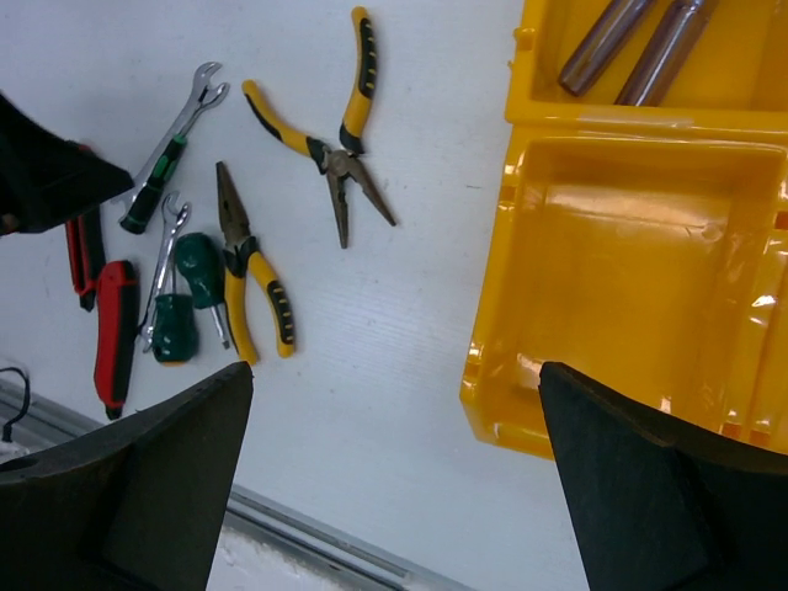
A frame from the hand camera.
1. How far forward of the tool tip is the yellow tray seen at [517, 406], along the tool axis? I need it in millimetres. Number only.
59
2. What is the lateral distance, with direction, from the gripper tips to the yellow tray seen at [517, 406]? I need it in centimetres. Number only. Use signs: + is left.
-7.1
